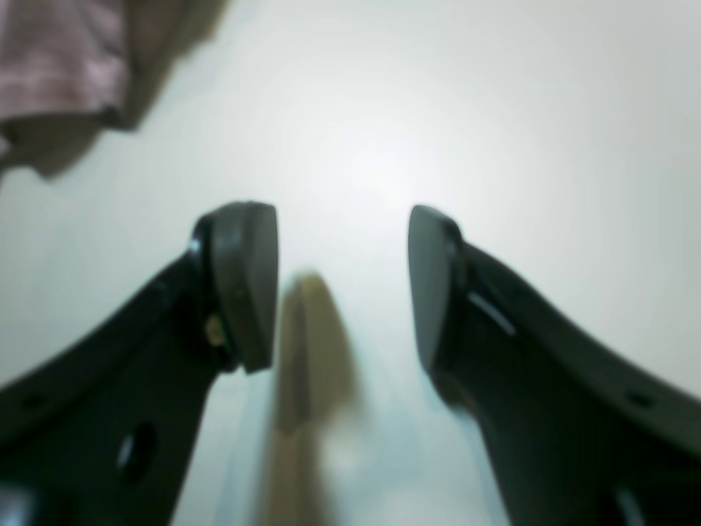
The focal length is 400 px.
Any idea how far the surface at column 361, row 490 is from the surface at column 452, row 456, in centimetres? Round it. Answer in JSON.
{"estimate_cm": 3}
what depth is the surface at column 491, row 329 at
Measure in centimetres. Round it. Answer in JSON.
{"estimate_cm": 8}
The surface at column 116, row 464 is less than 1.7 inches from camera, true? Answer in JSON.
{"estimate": false}
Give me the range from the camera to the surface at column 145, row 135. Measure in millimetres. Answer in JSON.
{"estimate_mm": 171}
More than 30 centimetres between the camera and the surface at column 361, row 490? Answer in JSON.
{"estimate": false}
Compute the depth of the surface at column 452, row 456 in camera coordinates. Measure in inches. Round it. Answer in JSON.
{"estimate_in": 4}
